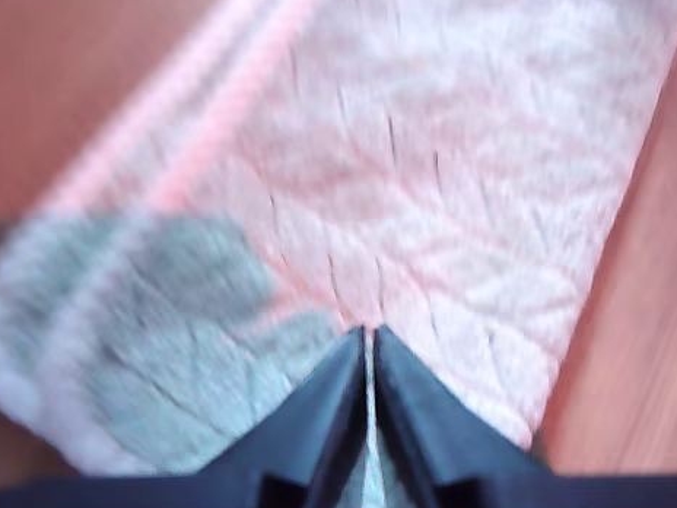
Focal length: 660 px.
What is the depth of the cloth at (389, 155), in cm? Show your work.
Actual size ≈ 14.5 cm
Opposite edges: (161, 72), (606, 235)
Apparent size = √((606 - 161)² + (235 - 72)²) = 474 px
Depth = focal length · actual size / apparent size = 660 · 14.5 / 474 = 20.2 cm
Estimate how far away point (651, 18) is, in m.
0.227
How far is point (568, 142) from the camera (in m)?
0.207
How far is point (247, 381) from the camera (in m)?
0.181
